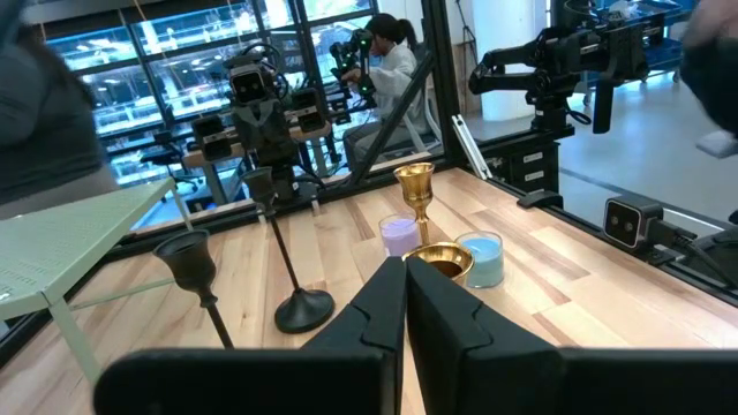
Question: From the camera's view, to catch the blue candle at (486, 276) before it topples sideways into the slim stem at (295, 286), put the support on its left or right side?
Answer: left

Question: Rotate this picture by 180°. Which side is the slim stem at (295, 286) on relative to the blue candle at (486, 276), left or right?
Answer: right

